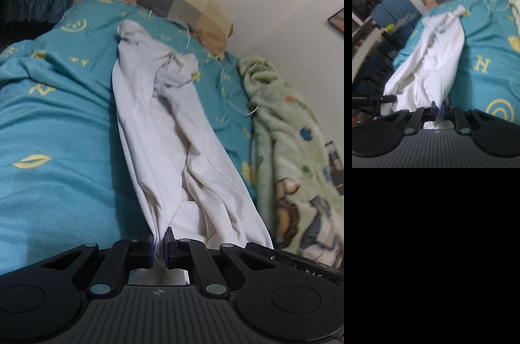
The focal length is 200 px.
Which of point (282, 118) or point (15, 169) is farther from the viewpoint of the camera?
point (282, 118)

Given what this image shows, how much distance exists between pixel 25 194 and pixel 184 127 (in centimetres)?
26.7

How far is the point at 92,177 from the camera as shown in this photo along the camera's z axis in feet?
0.81

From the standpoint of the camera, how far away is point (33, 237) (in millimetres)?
175

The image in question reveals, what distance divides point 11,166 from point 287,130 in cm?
67.7

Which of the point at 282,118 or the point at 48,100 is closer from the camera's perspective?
the point at 48,100

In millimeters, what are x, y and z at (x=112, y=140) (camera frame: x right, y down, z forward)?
(-91, -51, 297)

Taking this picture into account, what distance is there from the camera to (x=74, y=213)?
21.5 centimetres

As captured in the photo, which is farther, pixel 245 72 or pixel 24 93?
pixel 245 72

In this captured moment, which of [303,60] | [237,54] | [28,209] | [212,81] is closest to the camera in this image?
[28,209]

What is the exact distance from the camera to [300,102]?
2.000ft

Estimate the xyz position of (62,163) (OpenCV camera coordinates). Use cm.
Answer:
(-14.1, -1.3, 22.8)

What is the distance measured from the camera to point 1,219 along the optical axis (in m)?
0.16

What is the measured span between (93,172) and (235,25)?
1440 millimetres

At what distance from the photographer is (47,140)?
0.762ft

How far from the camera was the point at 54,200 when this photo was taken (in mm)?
206

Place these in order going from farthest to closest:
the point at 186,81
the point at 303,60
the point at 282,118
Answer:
the point at 303,60 → the point at 282,118 → the point at 186,81

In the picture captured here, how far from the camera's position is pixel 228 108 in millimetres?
655

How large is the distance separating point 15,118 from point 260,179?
56.0cm

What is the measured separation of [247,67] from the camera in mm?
871

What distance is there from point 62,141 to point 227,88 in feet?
2.26

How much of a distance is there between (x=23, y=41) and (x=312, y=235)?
0.86 metres

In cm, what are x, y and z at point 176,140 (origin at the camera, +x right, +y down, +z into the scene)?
(0.7, -5.4, 33.5)
